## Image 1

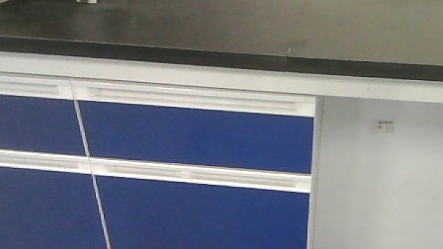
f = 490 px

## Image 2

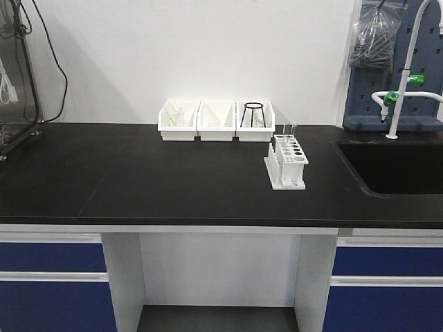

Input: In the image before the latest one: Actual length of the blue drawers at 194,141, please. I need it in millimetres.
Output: 383
